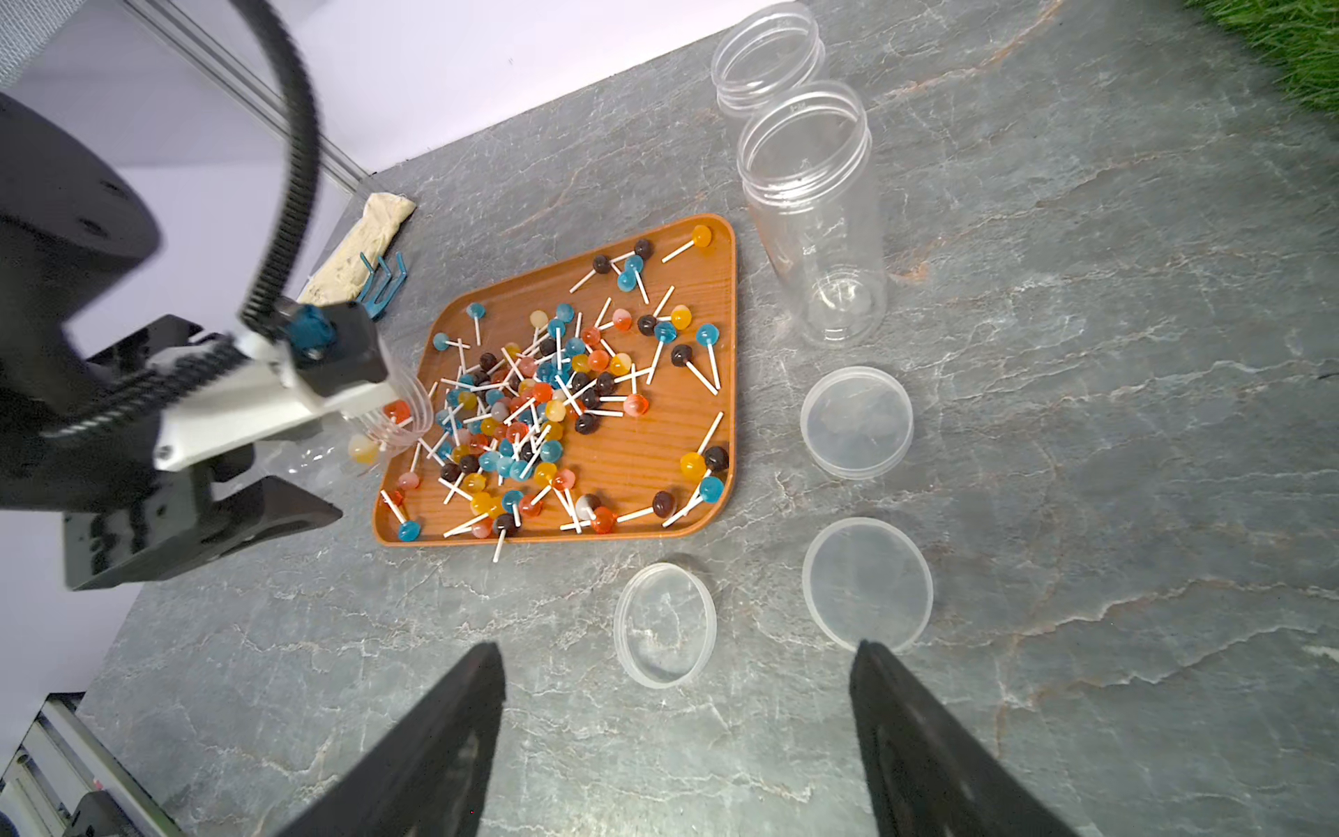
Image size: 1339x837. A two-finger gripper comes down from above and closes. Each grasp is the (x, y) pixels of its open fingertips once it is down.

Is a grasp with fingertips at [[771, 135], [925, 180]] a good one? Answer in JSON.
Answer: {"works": true}

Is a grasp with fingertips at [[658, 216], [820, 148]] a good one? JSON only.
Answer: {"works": false, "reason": "finger_hits_object"}

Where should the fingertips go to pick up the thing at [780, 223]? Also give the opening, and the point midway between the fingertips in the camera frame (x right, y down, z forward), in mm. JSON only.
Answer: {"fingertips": [[733, 221], [898, 155]], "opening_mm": 74, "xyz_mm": [62, -92, 214]}

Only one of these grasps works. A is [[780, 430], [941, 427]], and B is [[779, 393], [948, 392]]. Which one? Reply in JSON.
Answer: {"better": "A", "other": "slips"}

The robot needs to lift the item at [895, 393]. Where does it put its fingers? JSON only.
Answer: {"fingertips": [[784, 443], [935, 404]]}

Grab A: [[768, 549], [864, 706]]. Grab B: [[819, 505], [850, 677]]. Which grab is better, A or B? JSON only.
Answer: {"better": "B", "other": "slips"}

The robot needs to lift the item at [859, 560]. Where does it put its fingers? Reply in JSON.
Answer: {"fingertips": [[793, 627], [938, 536]]}

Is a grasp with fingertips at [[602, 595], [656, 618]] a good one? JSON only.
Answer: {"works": true}

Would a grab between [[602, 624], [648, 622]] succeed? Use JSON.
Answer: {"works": true}

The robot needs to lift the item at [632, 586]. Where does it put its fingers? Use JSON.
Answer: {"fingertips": [[603, 622], [647, 624]]}

